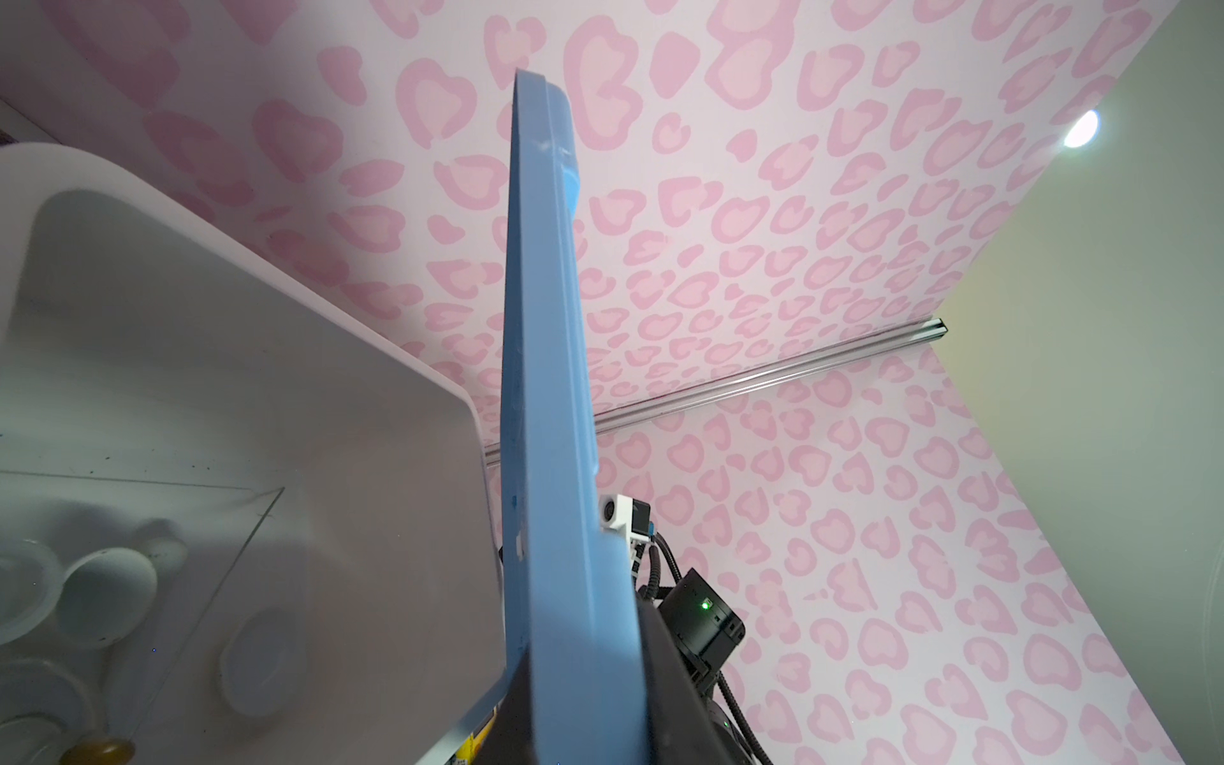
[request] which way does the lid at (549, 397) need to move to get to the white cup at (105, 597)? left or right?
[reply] left
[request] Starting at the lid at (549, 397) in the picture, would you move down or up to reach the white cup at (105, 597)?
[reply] down
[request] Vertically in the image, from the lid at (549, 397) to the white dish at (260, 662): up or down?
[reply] down
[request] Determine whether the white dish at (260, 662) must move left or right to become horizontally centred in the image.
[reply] right
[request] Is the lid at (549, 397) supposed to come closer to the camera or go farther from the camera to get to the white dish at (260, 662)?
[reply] farther
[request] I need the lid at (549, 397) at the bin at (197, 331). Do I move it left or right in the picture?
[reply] left
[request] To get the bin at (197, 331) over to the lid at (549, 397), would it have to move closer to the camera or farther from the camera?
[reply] closer
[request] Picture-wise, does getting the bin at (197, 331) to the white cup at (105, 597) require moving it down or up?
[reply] down
